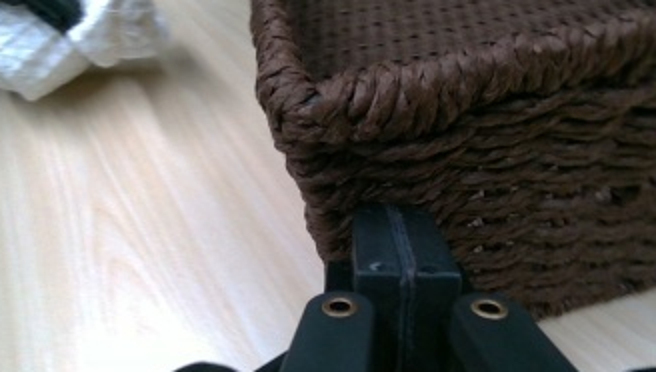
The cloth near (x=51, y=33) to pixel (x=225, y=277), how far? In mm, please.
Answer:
193 millimetres
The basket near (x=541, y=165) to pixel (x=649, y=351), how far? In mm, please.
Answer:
111 millimetres
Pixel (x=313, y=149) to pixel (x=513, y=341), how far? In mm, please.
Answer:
48 millimetres
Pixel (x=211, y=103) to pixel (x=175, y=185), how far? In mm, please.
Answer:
70 millimetres
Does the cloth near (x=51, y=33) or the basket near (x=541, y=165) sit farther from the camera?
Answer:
The cloth
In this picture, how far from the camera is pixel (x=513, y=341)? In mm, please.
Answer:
59 millimetres
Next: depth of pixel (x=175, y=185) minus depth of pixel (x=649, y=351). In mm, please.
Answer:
92 millimetres
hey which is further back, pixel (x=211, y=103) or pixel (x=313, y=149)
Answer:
Pixel (x=211, y=103)
